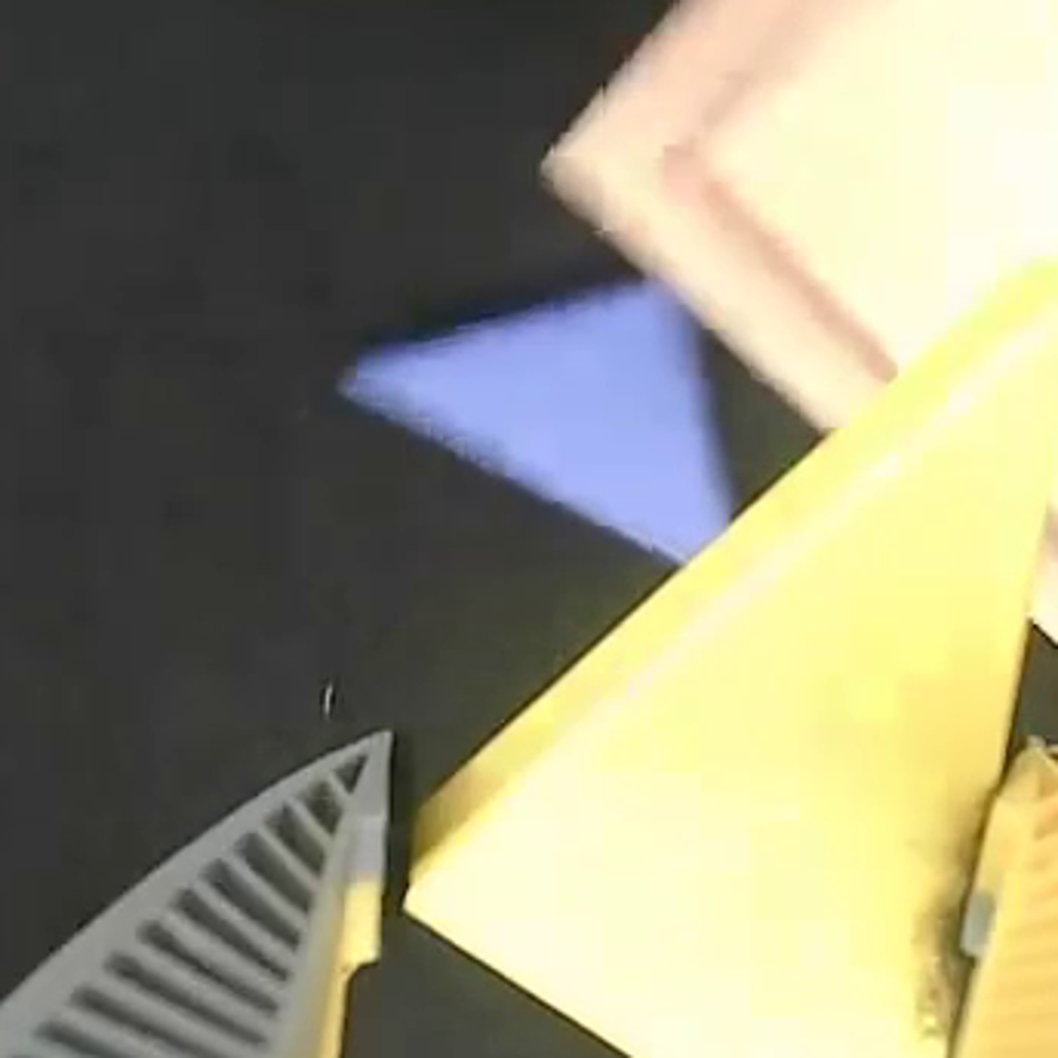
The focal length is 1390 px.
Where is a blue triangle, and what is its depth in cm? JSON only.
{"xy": [570, 398], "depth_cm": 20.9}
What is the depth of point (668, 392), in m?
0.208
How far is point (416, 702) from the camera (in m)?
0.231
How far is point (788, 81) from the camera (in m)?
0.189
